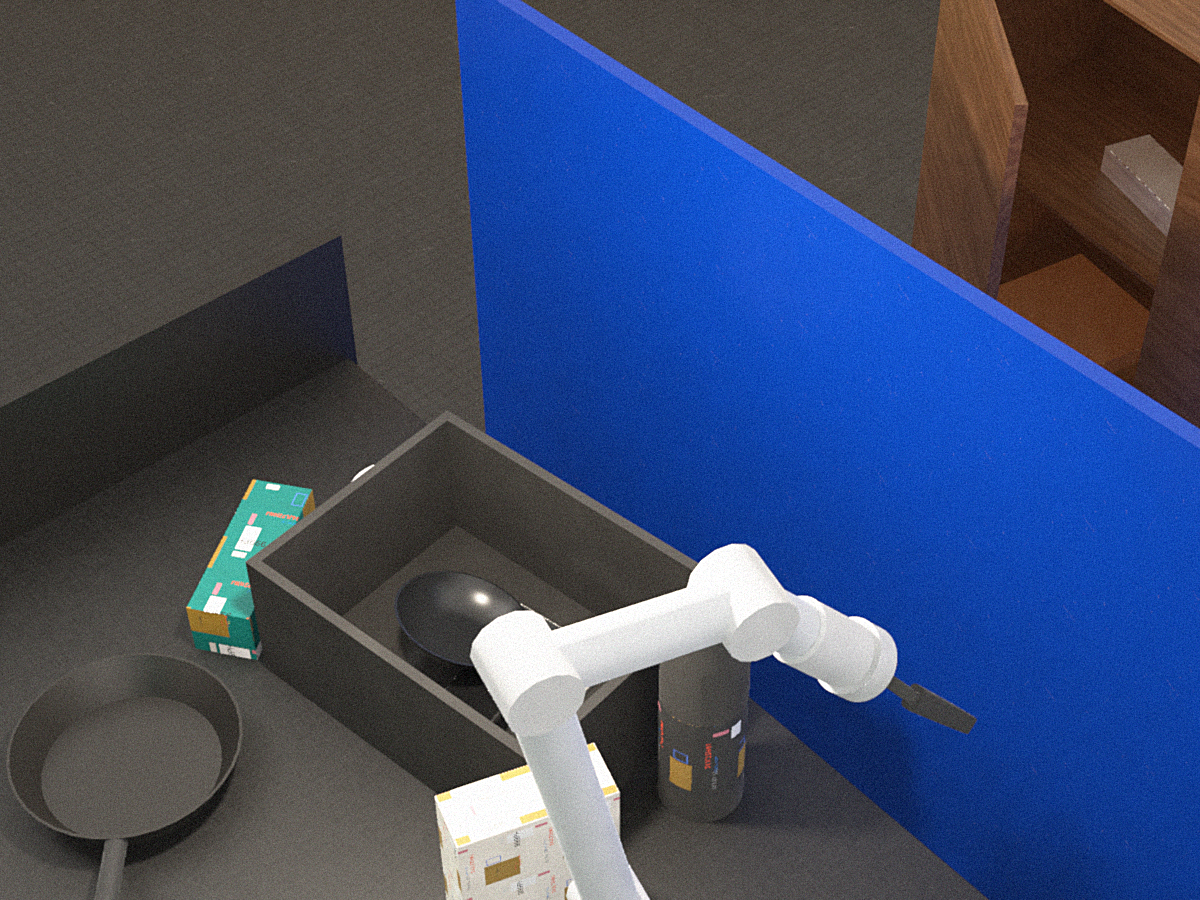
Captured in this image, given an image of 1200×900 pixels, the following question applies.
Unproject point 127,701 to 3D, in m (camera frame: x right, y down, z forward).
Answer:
(-0.506, 0.270, 2.183)

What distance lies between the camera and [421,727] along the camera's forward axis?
2033 mm

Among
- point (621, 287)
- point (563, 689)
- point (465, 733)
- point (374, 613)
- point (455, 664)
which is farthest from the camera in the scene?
point (621, 287)

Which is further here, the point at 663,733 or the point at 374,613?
the point at 374,613

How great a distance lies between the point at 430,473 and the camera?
2274 mm

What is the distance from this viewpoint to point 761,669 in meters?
2.596

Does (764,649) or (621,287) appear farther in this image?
(621,287)

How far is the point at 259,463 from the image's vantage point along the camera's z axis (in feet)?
8.034

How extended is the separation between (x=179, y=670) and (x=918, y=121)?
8.327 feet

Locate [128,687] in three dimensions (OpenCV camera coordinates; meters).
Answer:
(-0.505, 0.255, 2.183)

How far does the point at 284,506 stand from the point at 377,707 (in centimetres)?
32.5

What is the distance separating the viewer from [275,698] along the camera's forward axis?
2.189 metres

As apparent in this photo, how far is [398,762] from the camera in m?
2.118

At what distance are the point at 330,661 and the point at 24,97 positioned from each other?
264.5 cm

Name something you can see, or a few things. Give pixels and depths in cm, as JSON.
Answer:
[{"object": "bowl", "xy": [450, 613], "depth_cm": 222.9}, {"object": "pan", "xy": [124, 752], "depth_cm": 213.4}]

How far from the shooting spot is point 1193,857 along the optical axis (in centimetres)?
207.9

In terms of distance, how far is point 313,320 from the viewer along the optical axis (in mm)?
2504

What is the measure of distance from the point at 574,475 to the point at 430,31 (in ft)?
6.750
